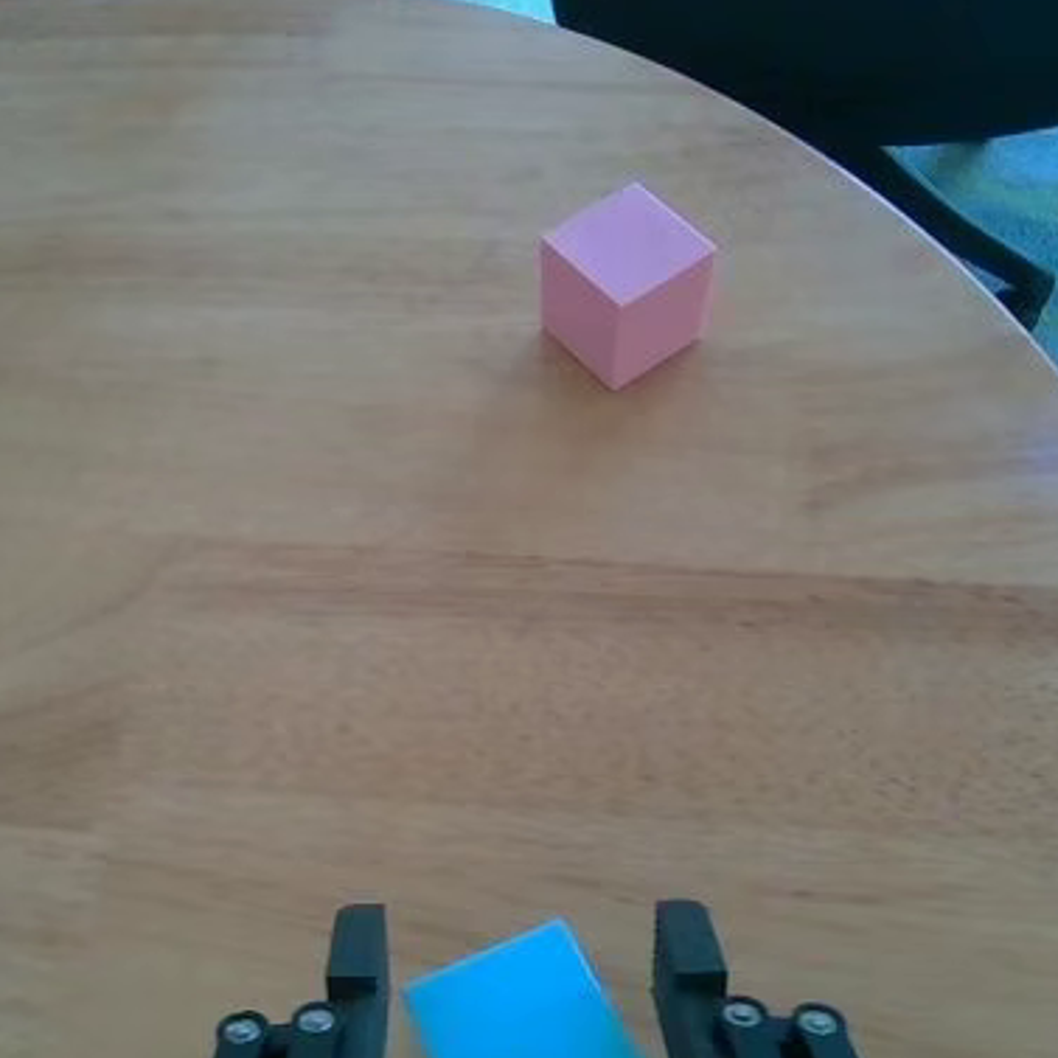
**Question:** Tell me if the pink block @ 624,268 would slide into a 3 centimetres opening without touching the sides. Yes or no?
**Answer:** no

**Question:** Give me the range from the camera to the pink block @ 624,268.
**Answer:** roughly 25.7 centimetres

